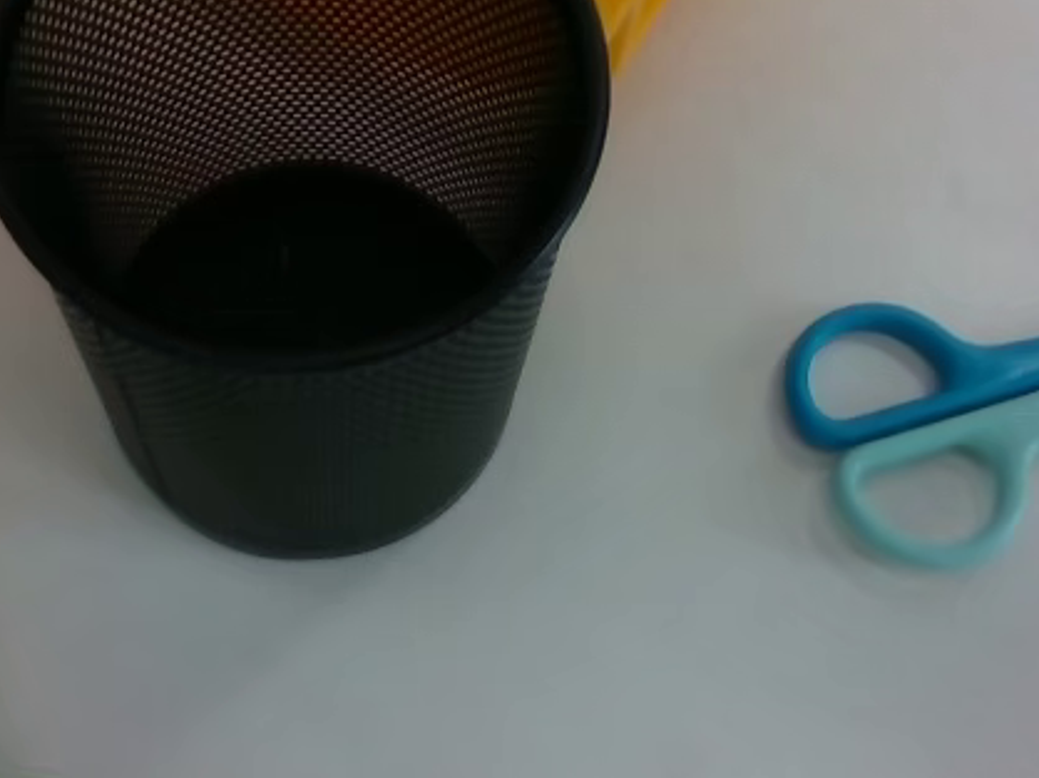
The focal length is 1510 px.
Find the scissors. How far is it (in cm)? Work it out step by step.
Position in the image: (1020, 398)
Edges: (979, 346), (979, 562)
Size in the image = 562 - 346 = 216 px
Actual size ≈ 4.1 cm
Distance from the camera = focal length * actual size / size in the image = 1510 * 4.1 / 216 = 28.7 cm
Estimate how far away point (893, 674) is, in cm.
27.1
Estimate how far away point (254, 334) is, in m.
0.29
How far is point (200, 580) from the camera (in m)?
0.28
